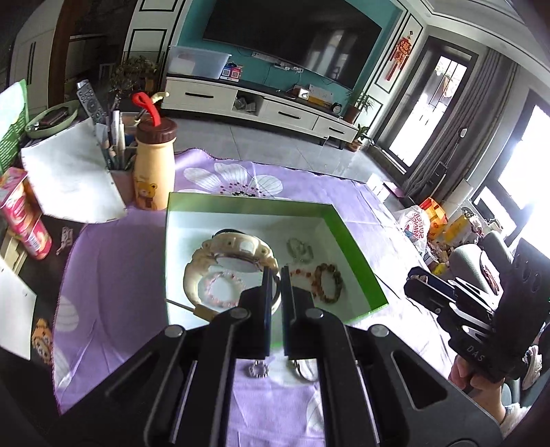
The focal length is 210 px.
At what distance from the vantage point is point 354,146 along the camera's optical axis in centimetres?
245.3

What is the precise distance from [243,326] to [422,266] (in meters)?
0.611

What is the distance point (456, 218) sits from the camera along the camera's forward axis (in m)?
1.496

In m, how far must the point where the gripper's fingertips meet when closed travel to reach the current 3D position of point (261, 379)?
0.169

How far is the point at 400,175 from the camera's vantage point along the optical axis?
2372mm

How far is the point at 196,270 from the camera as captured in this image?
0.133 metres

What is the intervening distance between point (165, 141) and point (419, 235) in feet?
4.488

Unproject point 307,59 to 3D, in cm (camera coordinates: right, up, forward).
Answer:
(31.8, 155.4, 162.5)

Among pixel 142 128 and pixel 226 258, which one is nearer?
pixel 226 258

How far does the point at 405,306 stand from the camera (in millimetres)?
357

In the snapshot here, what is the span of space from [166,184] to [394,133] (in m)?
3.230

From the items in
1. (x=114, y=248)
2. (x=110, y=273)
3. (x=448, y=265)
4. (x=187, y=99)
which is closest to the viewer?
(x=110, y=273)

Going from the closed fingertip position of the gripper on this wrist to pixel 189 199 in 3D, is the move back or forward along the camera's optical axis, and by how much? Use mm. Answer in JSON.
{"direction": "forward", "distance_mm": 142}

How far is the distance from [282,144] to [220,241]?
1.837 meters

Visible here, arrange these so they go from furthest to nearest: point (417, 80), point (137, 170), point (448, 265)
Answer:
point (417, 80) → point (448, 265) → point (137, 170)

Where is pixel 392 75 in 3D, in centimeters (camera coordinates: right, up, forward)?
(148.3, 180.6, 191.5)

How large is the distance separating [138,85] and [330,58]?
5.973ft

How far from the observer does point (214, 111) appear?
1.558 m

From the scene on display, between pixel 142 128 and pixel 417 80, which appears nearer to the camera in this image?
pixel 142 128

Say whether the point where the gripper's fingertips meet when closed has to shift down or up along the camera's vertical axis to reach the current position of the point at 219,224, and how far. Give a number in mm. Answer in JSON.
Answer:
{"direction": "up", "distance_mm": 26}

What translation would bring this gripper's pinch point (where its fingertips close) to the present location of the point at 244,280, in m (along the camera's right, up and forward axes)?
(-0.043, -0.052, 0.156)

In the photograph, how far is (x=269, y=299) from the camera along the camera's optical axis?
3.60 inches

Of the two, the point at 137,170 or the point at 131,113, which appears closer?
the point at 137,170

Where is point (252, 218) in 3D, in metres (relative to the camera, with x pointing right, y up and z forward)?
(-0.036, -0.001, 0.338)

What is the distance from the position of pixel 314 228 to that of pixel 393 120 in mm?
2982

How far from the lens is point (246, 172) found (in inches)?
18.90

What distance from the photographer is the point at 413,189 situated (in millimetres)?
2011
